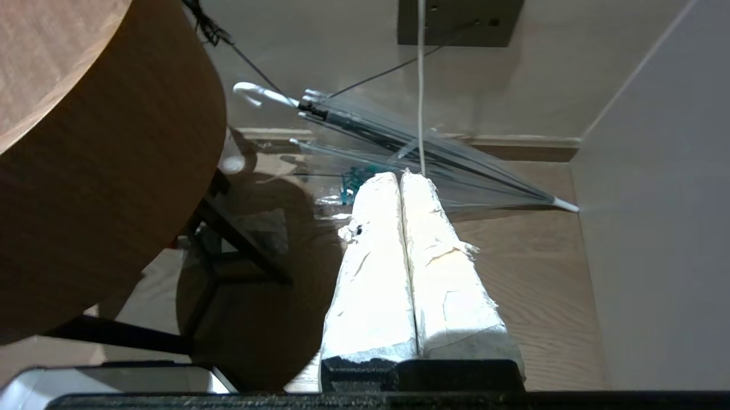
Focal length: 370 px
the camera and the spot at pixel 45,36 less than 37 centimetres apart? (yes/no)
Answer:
Yes
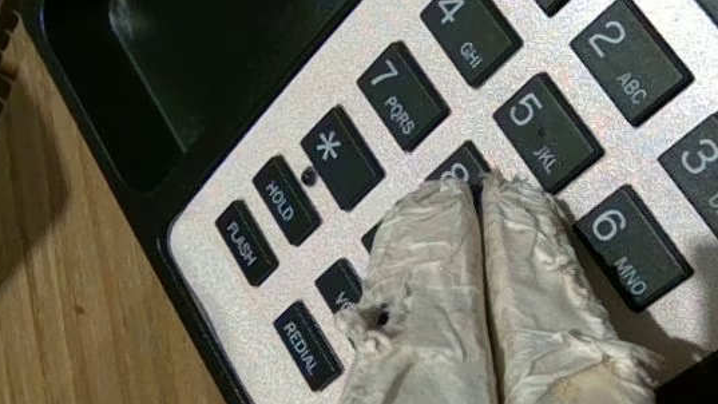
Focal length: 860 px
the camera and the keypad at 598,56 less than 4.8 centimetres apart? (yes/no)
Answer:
No
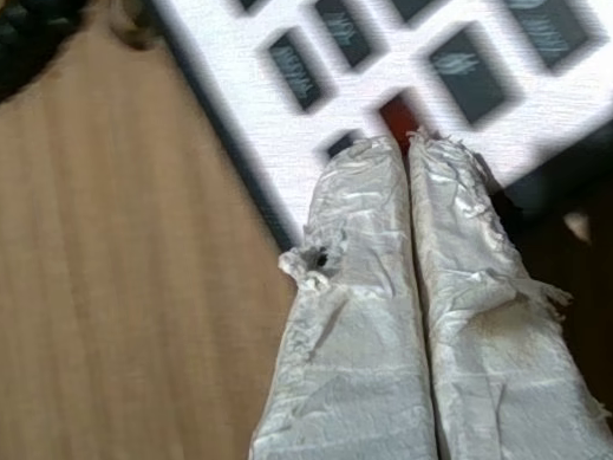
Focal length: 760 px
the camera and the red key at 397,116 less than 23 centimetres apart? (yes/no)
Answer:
Yes
